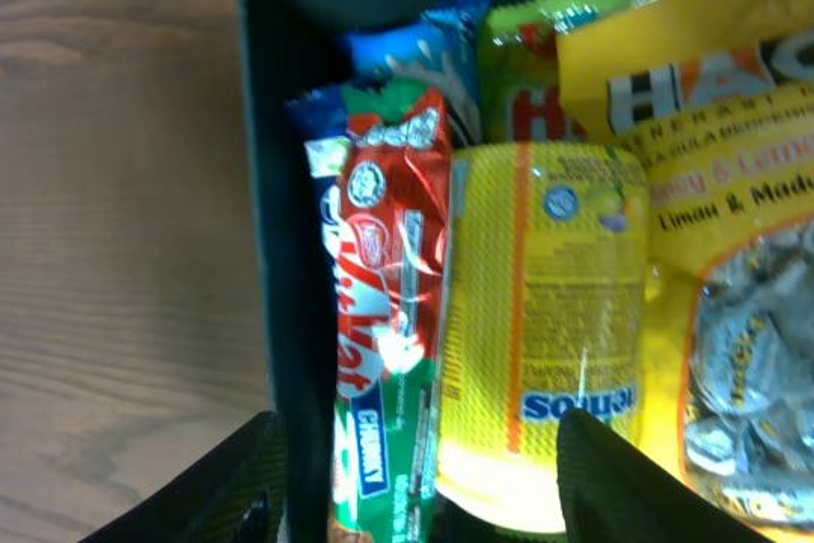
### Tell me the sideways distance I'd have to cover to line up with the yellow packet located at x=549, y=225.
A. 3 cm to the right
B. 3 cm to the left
A.

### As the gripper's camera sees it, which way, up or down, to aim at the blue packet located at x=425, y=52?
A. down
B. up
B.

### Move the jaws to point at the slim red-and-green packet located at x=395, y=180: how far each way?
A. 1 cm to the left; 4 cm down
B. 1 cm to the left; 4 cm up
B.

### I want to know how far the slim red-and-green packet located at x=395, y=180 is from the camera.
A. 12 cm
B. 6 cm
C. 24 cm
A.

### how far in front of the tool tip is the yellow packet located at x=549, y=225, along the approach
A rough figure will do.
3 cm

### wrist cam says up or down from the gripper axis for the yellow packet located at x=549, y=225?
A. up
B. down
A.

